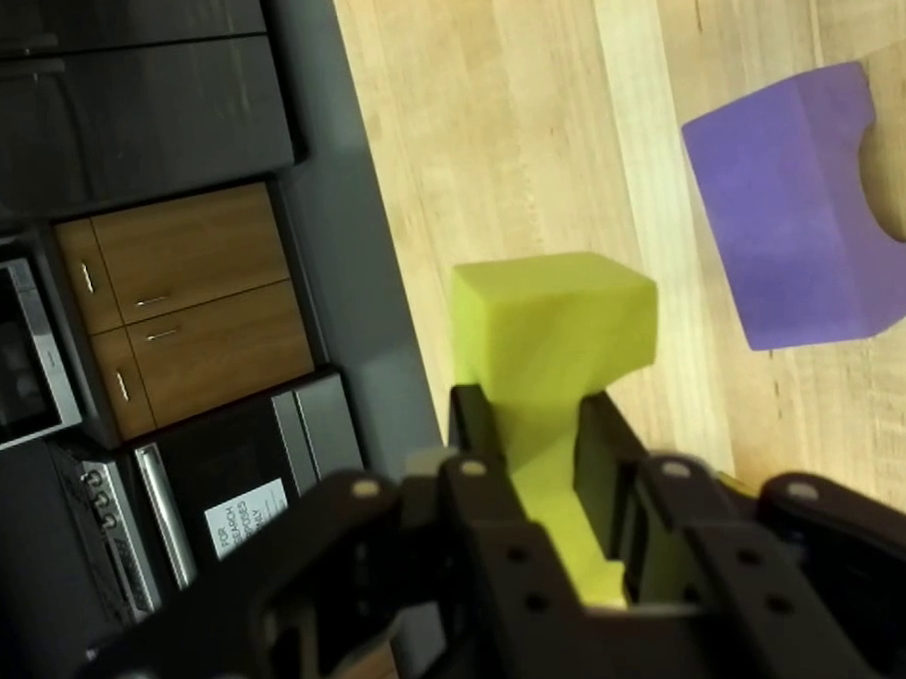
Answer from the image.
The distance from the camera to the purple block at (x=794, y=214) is 211 mm.
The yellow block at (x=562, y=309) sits 153 mm from the camera.
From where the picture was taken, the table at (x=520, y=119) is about 338 mm away.
